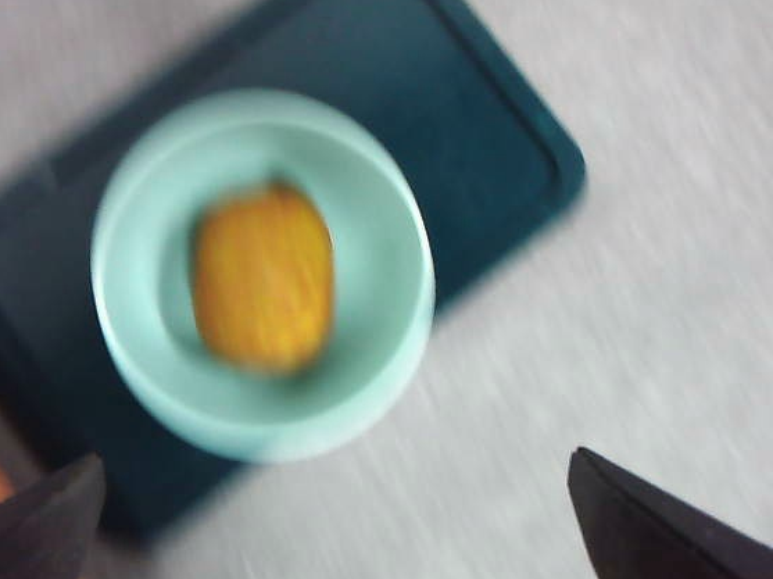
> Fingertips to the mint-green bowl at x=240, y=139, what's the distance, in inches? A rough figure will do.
Roughly 6 inches.
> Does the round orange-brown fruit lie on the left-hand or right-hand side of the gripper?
Left.
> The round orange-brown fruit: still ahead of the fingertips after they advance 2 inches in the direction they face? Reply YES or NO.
YES.
